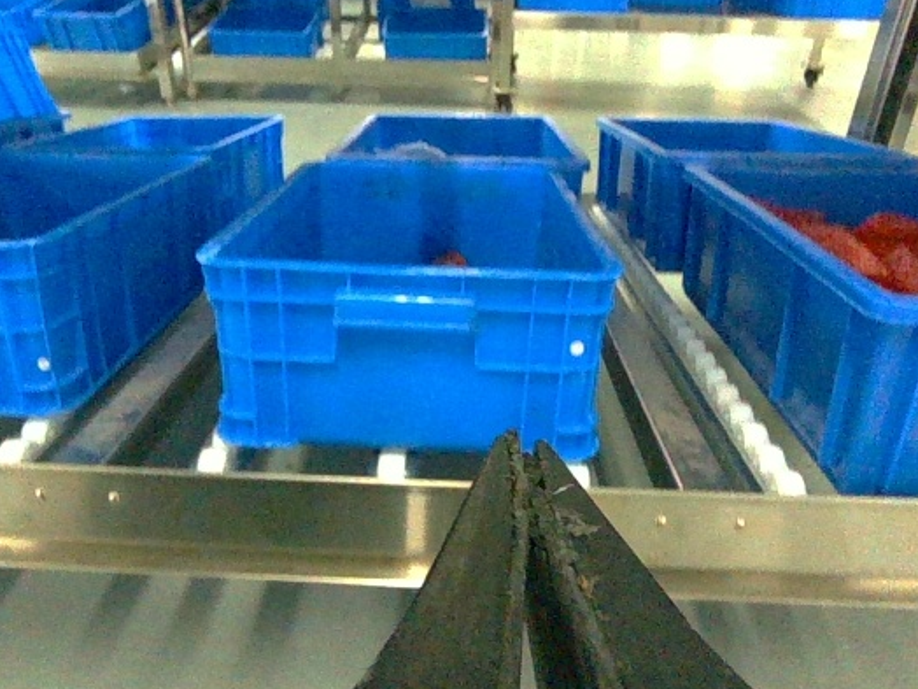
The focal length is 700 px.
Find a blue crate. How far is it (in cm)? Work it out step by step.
Position in the image: (354, 342)
Edge pixels: (211, 298), (606, 313)
Span in the image = sqrt((606 - 211)^2 + (313 - 298)^2) = 395 px
Actual span: about 29.8 cm
Depth = focal length * actual span / span in the image = 700 * 29.8 / 395 = 52.8 cm
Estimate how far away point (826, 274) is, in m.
0.544
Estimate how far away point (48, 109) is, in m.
1.344
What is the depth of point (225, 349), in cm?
55.0
